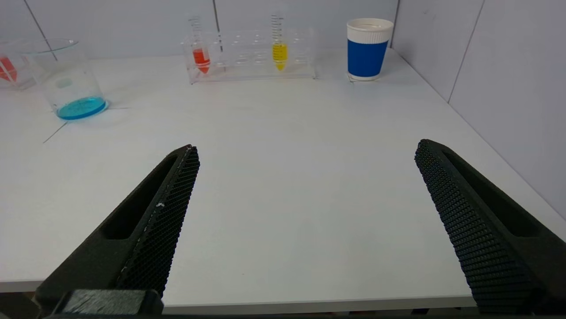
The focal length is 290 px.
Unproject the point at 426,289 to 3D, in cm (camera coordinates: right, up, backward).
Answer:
(10.4, -9.3, -21.1)

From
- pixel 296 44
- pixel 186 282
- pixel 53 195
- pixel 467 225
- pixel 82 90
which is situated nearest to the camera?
pixel 467 225

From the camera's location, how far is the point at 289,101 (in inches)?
18.16

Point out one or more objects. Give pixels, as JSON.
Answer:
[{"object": "beaker", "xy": [70, 84]}]

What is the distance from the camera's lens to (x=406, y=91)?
48.0 centimetres

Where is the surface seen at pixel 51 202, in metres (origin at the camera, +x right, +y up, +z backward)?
(-0.246, -0.041, -0.299)

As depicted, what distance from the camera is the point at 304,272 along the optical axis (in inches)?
8.90

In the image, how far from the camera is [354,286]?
0.215 m

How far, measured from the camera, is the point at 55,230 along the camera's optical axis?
269 mm

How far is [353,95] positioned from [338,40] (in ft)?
0.860

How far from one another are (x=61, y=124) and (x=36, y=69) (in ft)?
0.264

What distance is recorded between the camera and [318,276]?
0.731ft

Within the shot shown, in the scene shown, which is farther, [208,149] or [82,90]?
[82,90]

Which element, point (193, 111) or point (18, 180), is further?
point (193, 111)

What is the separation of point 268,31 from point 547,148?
21.68 inches

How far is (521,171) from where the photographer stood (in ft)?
1.010

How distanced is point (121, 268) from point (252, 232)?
0.638ft

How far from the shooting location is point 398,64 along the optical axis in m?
0.580
